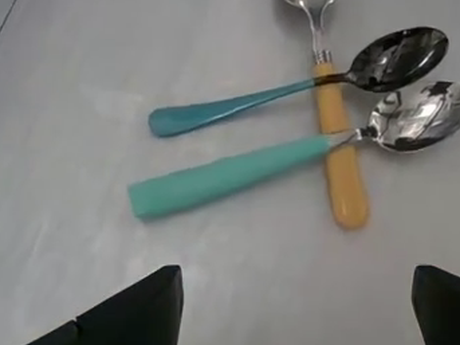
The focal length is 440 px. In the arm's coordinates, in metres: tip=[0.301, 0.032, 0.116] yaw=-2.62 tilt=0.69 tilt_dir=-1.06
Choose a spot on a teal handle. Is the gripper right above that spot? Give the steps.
Teal handle: pixel (181, 191)
Going straight down, the gripper lands at: (277, 327)
Gap right in the picture ≈ -0.052 m
Gap up in the picture ≈ 0.070 m
Picture right, in the arm's axes = (cos(yaw), sin(yaw)) = (cos(-2.62), sin(-2.62)) = (-0.867, -0.498)
Picture up, in the arm's axes = (-sin(yaw), cos(yaw)) = (0.498, -0.867)
Move = gap right × picture right + gap up × picture up = -0.052 × (-0.867, -0.498) + 0.070 × (0.498, -0.867) = (0.080, -0.035) m
Target = tip + move = (0.301, 0.032) + (0.080, -0.035) = (0.381, -0.003) m
Length of the move = √(0.080² + (-0.035)²) = 0.087 m
Lined up (within 0.02 m)? 0.087 ≥ 0.02, so no
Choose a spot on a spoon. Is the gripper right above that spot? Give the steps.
Spoon: pixel (420, 117)
Going straight down, the gripper lands at: (277, 327)
Gap right in the picture ≈ 0.081 m
Gap up in the picture ≈ 0.111 m
Picture right, in the arm's axes = (cos(yaw), sin(yaw)) = (cos(-2.62), sin(-2.62)) = (-0.867, -0.498)
Picture up, in the arm's axes = (-sin(yaw), cos(yaw)) = (0.498, -0.867)
Move = gap right × picture right + gap up × picture up = 0.081 × (-0.867, -0.498) + 0.111 × (0.498, -0.867) = (-0.015, -0.137) m
Target = tip + move = (0.301, 0.032) + (-0.015, -0.137) = (0.286, -0.105) m
Length of the move = √((-0.015)² + (-0.137)²) = 0.138 m
Lined up (within 0.02 m)? 0.138 ≥ 0.02, so no
